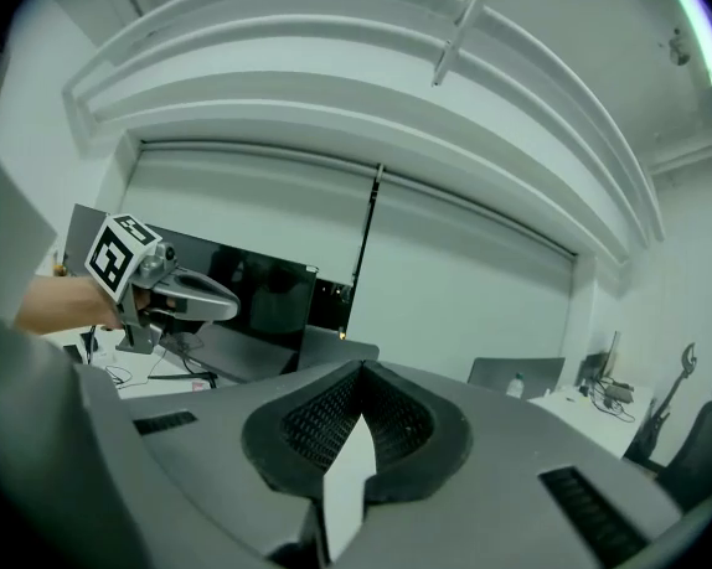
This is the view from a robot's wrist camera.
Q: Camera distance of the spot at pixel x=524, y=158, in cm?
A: approx. 64.9 centimetres
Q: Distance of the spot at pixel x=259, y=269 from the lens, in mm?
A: approx. 440 millimetres
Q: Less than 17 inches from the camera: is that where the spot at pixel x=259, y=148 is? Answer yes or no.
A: no
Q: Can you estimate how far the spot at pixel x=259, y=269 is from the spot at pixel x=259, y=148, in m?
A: approx. 0.821 metres
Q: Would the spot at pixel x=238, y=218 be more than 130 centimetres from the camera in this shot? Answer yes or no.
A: no
